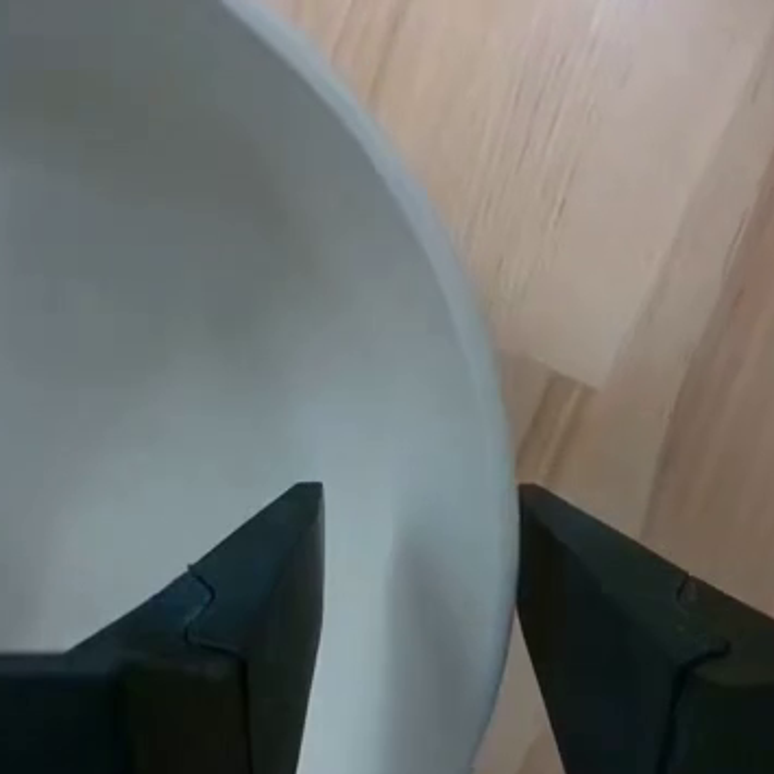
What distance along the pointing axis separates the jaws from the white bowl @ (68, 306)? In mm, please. About 53 millimeters
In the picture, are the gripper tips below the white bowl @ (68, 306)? Yes
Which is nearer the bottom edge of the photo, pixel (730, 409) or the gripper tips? The gripper tips
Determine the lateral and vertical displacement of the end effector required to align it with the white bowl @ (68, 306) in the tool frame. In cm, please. 7.4 centimeters left; 2.2 centimeters up
